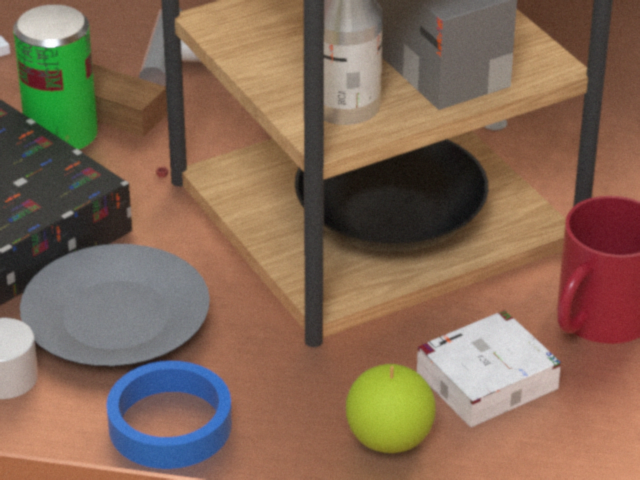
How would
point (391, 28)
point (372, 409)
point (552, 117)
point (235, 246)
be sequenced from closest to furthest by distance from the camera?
point (372, 409) < point (391, 28) < point (235, 246) < point (552, 117)

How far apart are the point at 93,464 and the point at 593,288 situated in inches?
16.26

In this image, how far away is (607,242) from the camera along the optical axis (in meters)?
1.657

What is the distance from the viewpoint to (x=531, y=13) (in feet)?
6.611

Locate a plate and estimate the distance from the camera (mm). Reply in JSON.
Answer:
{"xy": [115, 304], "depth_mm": 1655}

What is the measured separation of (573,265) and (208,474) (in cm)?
33.4

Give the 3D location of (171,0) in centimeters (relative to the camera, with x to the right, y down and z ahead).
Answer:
(-12.2, -19.7, 167.0)

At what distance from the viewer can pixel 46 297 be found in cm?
165.0

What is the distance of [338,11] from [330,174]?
0.403 ft

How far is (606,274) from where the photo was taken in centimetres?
158.1

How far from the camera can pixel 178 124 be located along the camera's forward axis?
174.7 cm

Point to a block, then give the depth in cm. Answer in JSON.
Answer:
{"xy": [128, 101], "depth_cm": 183.9}

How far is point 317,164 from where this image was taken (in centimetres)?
150.9

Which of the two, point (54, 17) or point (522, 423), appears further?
point (54, 17)

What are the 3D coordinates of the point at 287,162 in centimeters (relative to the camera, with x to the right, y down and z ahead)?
(-2.9, -6.8, 179.2)

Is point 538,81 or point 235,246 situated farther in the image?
point 235,246

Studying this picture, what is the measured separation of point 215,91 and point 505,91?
0.393 meters

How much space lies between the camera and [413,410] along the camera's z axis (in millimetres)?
1489

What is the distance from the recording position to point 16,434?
1.540m
